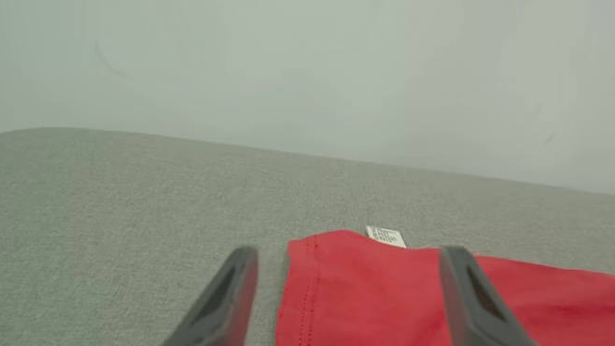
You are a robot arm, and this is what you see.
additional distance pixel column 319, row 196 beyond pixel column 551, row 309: 4.3 inches
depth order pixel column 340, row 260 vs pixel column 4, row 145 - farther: pixel column 4, row 145
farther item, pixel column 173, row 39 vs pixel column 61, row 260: pixel column 173, row 39
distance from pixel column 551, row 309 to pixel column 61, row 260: 11.4 inches
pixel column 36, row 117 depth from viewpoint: 24.1 inches
